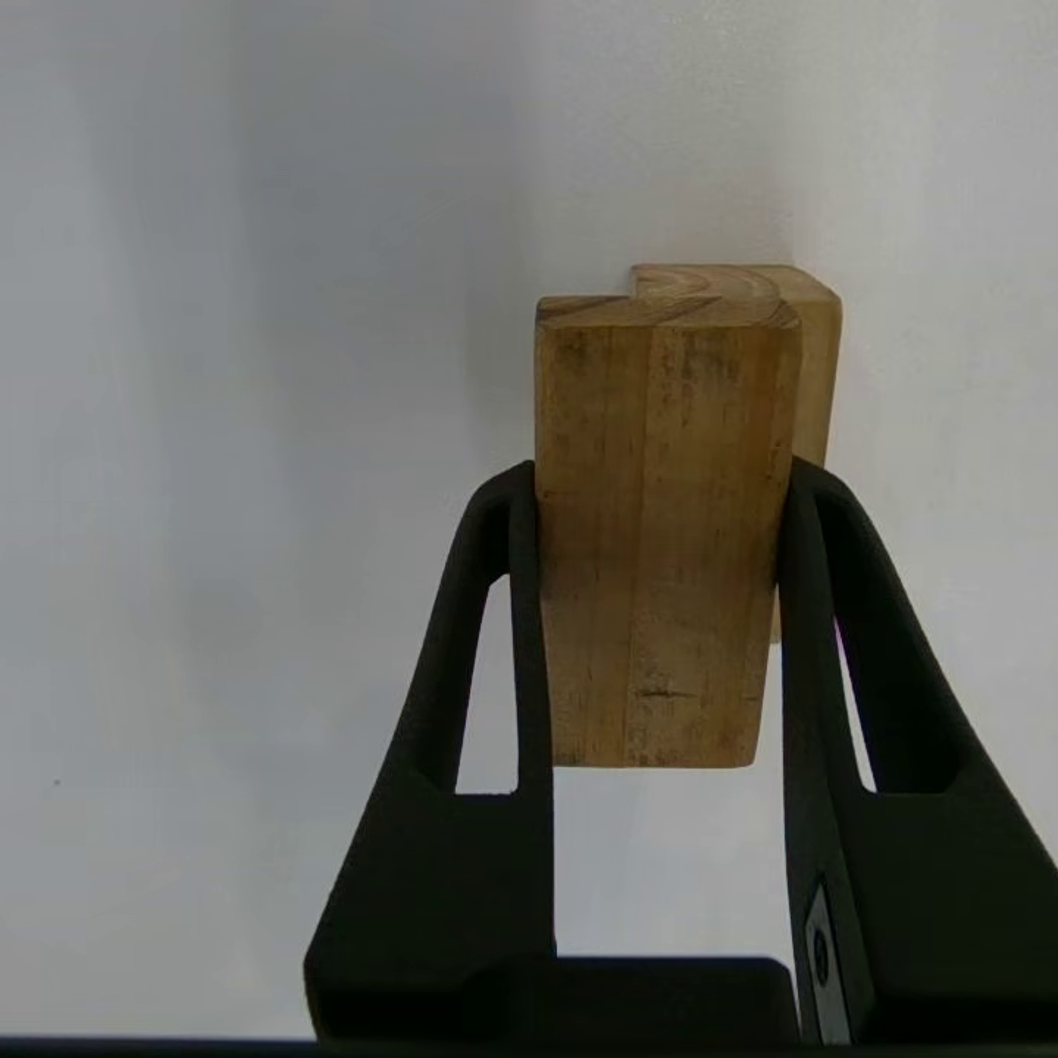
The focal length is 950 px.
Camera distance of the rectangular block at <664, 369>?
12 centimeters.
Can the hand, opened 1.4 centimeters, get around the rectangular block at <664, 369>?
No.
